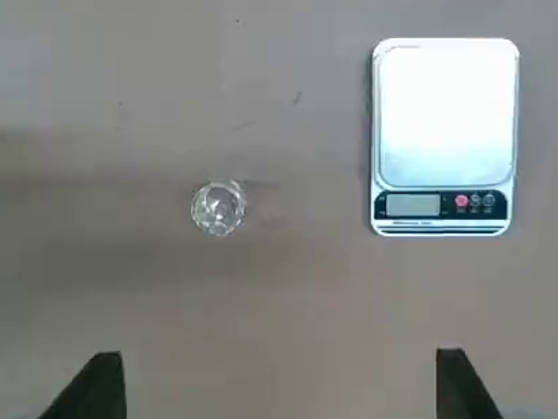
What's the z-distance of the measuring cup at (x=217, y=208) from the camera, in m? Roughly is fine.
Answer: Depth: 0.58 metres.
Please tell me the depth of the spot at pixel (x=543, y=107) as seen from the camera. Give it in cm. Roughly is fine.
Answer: Roughly 53 centimetres from the viewpoint.
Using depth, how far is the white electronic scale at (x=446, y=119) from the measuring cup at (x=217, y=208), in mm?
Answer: It's about 257 millimetres.
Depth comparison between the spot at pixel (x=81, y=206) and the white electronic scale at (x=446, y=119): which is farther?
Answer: The spot at pixel (x=81, y=206), it's more distant.
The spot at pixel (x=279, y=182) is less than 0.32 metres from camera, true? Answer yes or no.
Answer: no
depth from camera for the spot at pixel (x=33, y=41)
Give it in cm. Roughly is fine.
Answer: Looks like 55 centimetres.
